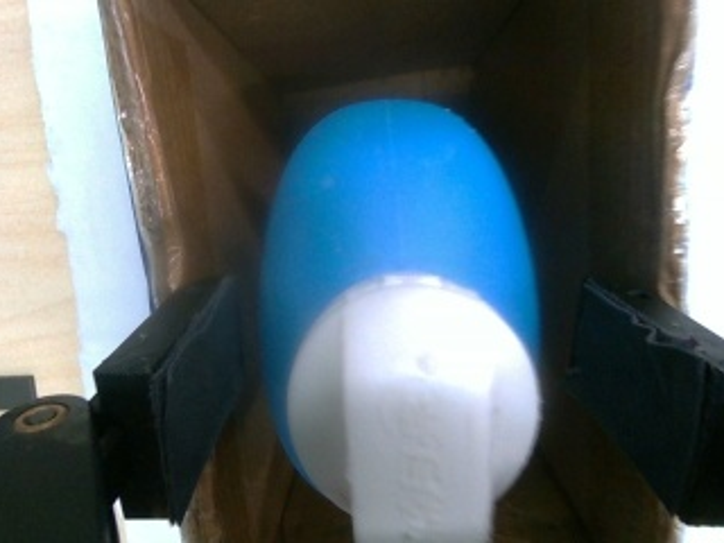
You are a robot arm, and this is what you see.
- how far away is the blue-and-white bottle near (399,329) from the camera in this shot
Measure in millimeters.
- Roughly 59 mm.
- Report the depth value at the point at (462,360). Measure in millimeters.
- Roughly 54 mm.
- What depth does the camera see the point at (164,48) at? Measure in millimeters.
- Roughly 99 mm.
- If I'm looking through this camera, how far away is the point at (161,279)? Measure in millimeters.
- Roughly 90 mm.
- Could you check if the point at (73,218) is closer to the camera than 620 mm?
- Yep.
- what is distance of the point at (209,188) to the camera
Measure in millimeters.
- Roughly 118 mm.
